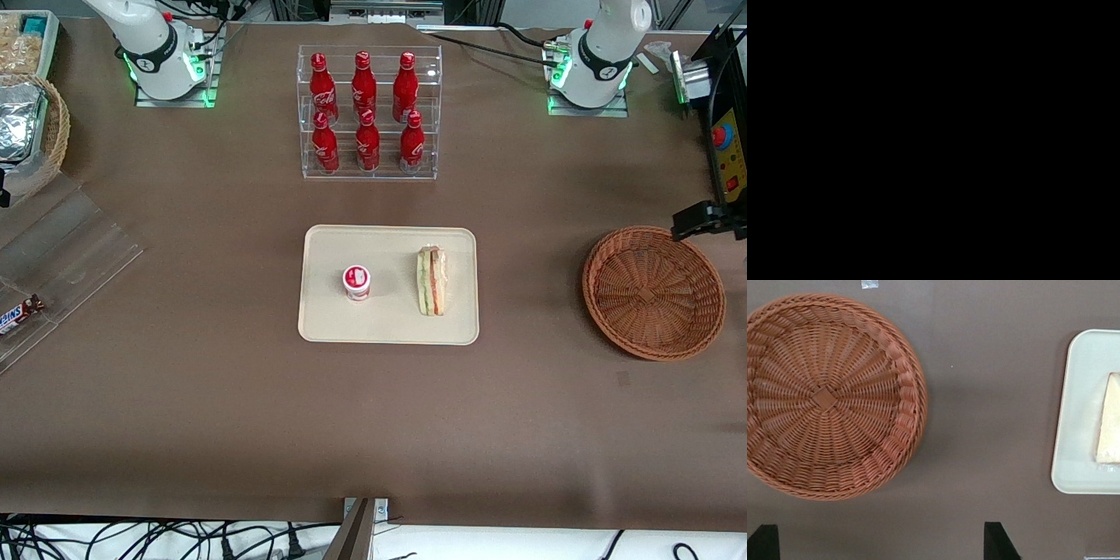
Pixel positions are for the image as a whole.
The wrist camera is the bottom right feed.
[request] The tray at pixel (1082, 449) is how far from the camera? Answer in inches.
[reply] 23.1
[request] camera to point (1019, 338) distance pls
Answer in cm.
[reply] 52.8
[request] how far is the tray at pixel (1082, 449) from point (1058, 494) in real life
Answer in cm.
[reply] 8.6
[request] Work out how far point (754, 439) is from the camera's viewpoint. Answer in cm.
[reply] 50.1
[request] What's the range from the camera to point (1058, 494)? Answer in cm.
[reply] 60.8
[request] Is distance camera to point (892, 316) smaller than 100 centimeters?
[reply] Yes
